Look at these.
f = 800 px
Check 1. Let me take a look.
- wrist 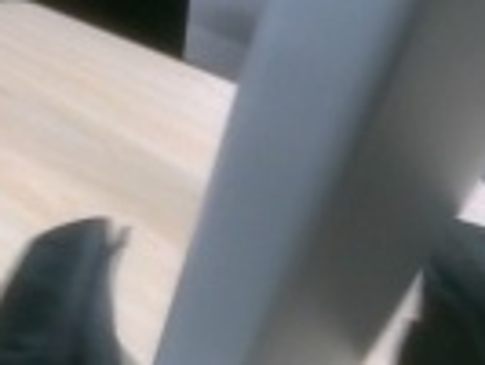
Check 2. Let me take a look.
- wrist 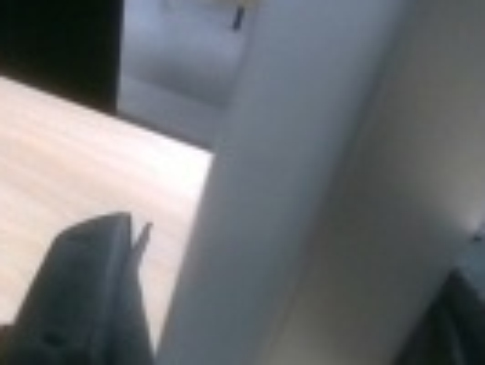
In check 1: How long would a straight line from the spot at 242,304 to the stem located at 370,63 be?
24 millimeters

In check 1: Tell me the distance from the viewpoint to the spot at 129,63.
540 millimeters

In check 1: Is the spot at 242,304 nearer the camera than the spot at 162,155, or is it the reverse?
the spot at 242,304

